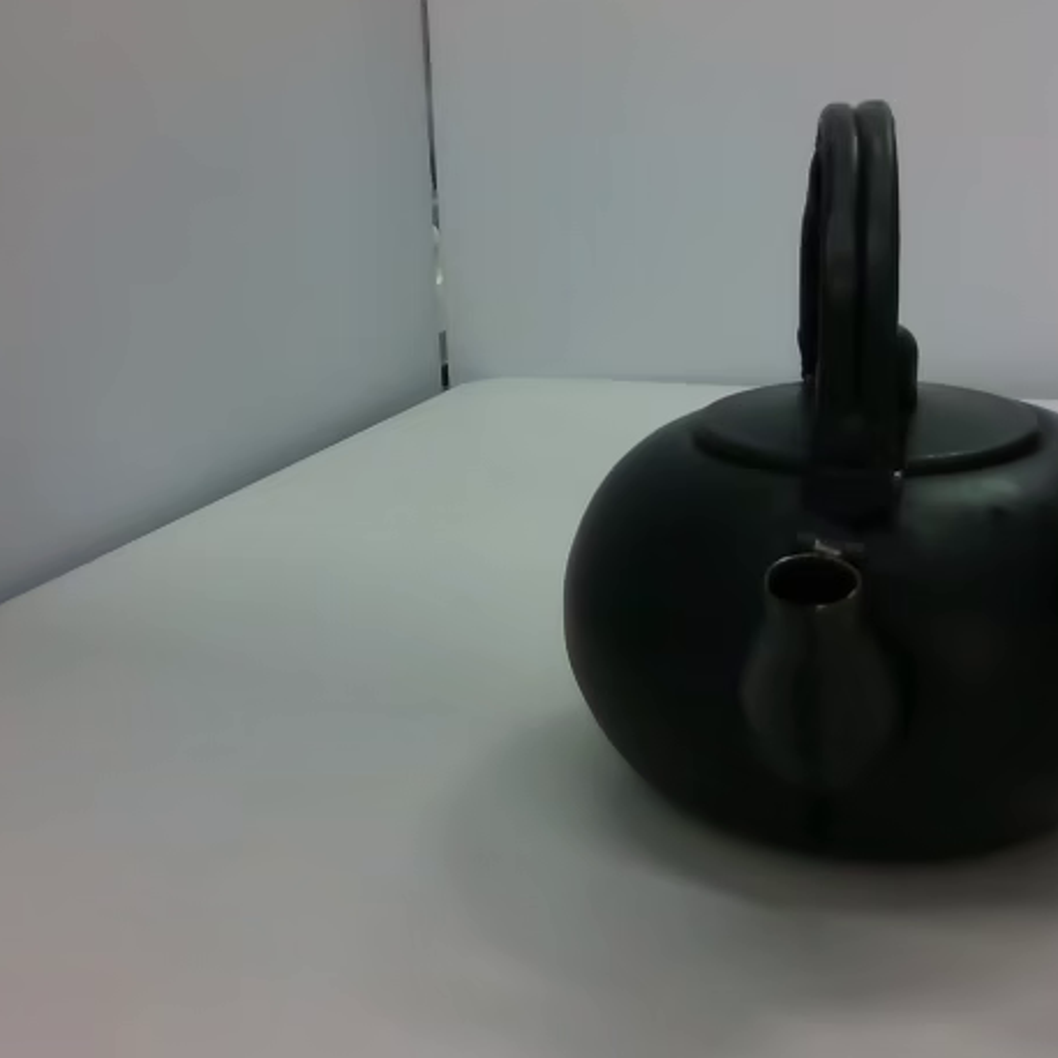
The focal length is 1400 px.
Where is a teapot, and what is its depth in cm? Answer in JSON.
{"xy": [853, 624], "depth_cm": 22.8}
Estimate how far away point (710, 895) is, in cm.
30.0
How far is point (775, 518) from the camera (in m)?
0.28
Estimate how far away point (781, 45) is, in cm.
66.7
